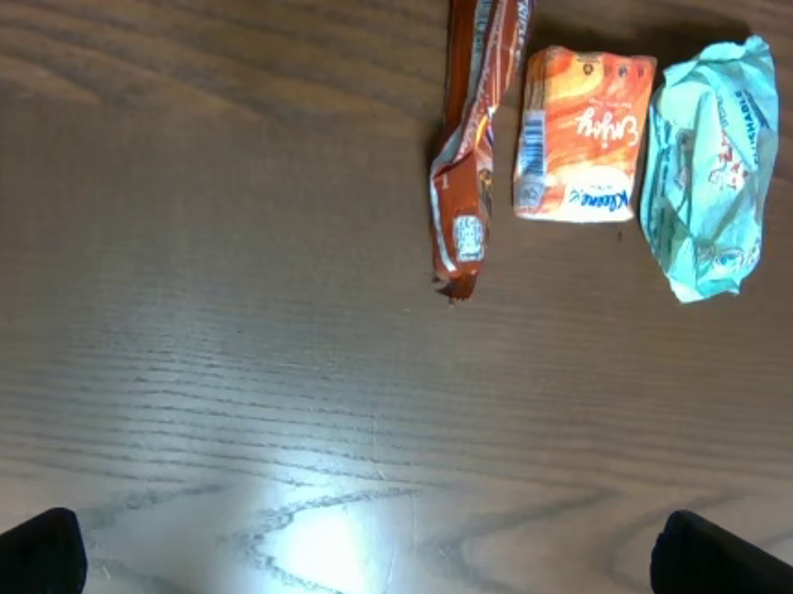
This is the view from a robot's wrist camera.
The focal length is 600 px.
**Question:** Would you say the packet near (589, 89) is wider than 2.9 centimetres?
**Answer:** yes

